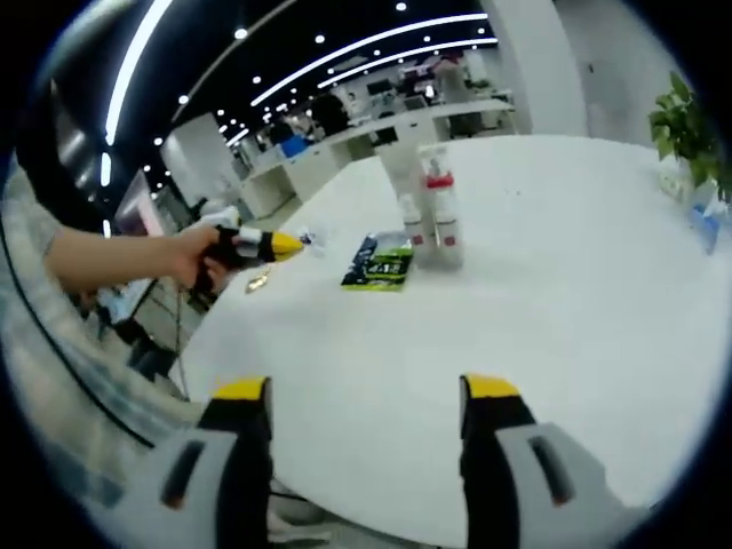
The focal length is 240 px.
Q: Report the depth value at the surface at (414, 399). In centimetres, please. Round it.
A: I'd estimate 23 cm.
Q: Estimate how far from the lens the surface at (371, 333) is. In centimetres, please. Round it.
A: 33 cm from the camera.
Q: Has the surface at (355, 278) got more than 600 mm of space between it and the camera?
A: no
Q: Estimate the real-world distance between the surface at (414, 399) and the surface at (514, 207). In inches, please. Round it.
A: Around 16 in, point to point.
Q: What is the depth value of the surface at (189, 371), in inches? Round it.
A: Somewhere near 15 in.
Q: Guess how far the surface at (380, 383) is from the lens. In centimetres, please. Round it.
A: I'd say 26 cm.
